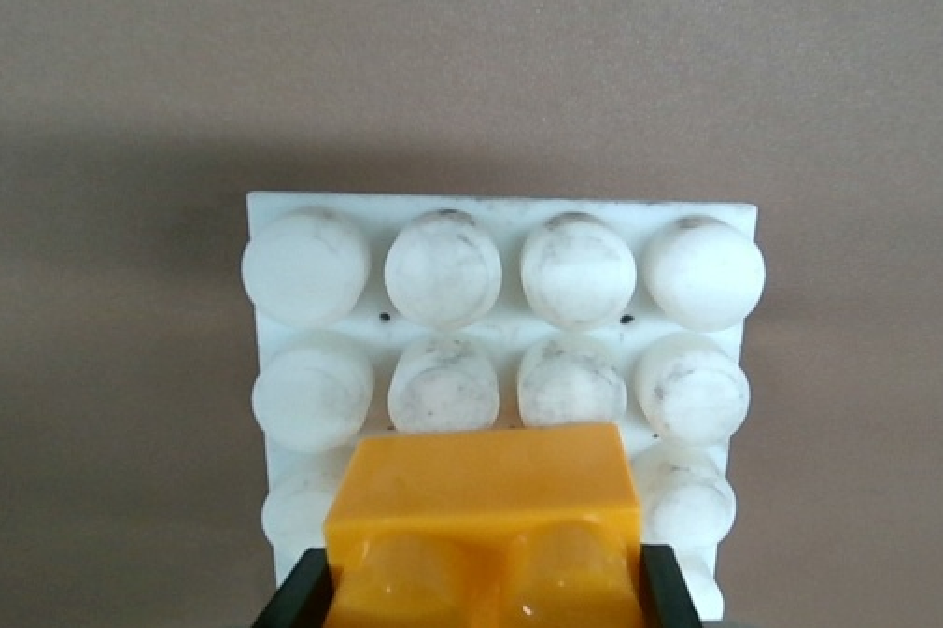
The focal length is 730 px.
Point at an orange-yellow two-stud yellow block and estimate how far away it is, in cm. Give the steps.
Location: (495, 537)
Opposite edges: (332, 573), (638, 555)
Size in pixels = √((638 − 332)² + (573 − 555)²) = 307 px
True size ≈ 6.0 cm
Distance from the camera = focal length × true size ÷ size in pixels = 730 × 6.0 ÷ 307 = 14.3 cm
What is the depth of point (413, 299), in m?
0.159
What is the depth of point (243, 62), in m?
0.171
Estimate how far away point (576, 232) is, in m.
0.160
